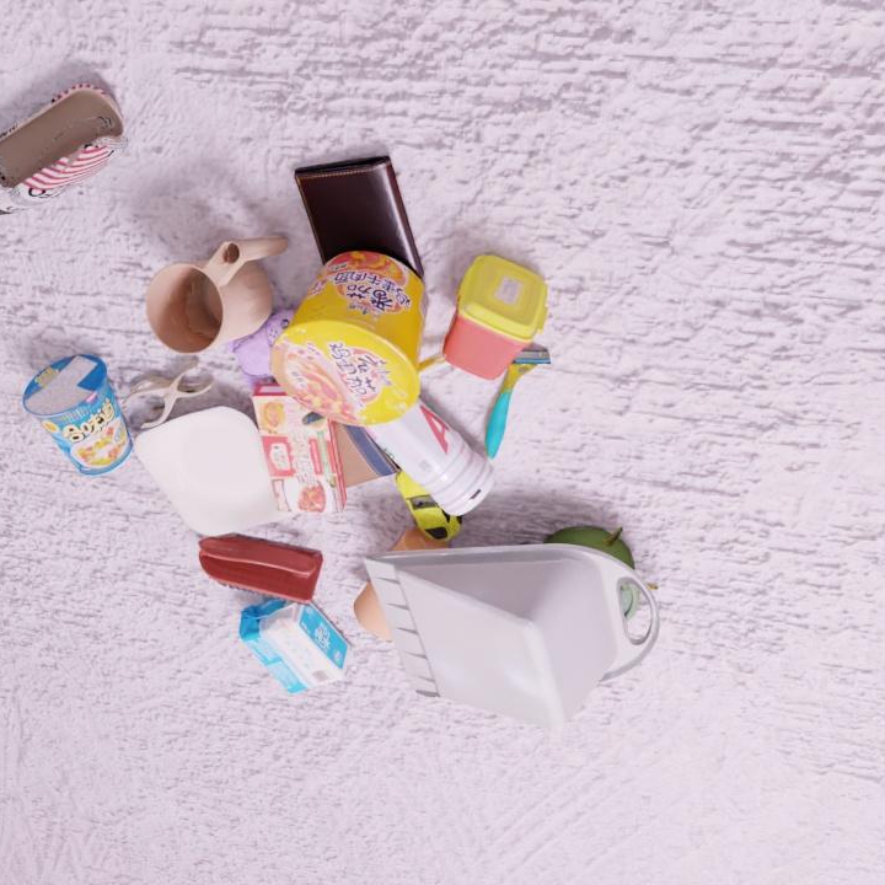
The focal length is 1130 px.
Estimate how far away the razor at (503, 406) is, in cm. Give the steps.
Opposite edges: (545, 347), (485, 451)
Physical span parallel to the image plane ≈ 11.7 cm
Apparent span = sqrt((545 - 485)^2 + (451 - 347)^2) = 120 px
Distance from the camera = focal length * physical span / apparent span = 1130 * 11.7 / 120 = 110.2 cm
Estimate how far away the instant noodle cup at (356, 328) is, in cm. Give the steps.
Opposite edges: (350, 251), (348, 425)
Physical span parallel to the image plane ≈ 15.9 cm
Apparent span = sqrt((350 - 348)^2 + (425 - 251)^2) = 174 px
Distance from the camera = focal length * physical span / apparent span = 1130 * 15.9 / 174 = 103.3 cm
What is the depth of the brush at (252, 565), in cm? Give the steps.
Opposite edges: (198, 554), (318, 579)
Physical span parallel to the image plane ≈ 14.3 cm
Apparent span = sqrt((318 - 198)^2 + (579 - 554)^2) = 123 px
Distance from the camera = focal length * physical span / apparent span = 1130 * 14.3 / 123 = 131.4 cm
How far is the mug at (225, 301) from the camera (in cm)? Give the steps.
Opposite edges: (146, 304), (288, 243)
Physical span parallel to the image plane ≈ 14.4 cm
Apparent span = sqrt((288 - 146)^2 + (304 - 243)^2) = 155 px
Distance from the camera = focal length * physical span / apparent span = 1130 * 14.4 / 155 = 105.0 cm
